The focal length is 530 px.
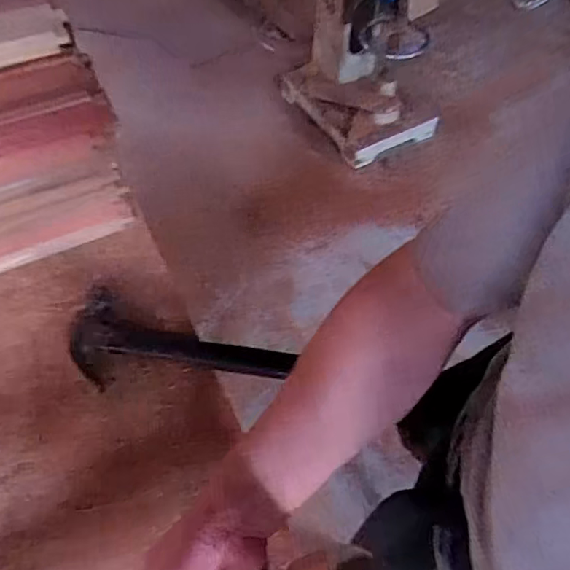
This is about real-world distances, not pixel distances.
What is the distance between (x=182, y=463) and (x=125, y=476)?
65mm

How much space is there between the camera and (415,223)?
1747mm

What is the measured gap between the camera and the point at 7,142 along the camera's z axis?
1.970 ft

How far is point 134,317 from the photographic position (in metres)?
0.701

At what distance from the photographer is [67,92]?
2.088ft

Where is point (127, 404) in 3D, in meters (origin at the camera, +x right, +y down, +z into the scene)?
(-0.187, 0.141, 0.631)

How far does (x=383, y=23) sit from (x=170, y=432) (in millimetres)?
1567

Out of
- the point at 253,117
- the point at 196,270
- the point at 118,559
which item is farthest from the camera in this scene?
the point at 253,117

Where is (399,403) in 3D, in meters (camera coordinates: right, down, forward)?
(0.086, 0.090, 0.413)

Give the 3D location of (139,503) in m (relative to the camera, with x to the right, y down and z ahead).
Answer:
(-0.157, 0.234, 0.576)

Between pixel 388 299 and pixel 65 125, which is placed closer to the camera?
pixel 388 299

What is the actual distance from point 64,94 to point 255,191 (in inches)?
43.14

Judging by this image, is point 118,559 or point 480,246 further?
point 118,559

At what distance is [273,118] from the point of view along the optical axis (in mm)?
1902

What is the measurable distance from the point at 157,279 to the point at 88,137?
20.7cm

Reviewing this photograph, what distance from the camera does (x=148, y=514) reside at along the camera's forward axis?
22.42 inches

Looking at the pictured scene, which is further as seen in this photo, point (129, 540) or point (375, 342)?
point (129, 540)

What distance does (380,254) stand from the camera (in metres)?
1.675

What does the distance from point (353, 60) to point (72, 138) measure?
138.1 cm

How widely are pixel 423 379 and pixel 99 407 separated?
399mm

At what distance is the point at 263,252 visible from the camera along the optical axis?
5.448 ft

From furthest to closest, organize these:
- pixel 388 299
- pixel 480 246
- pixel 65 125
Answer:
pixel 65 125, pixel 388 299, pixel 480 246

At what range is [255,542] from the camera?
1.313 ft
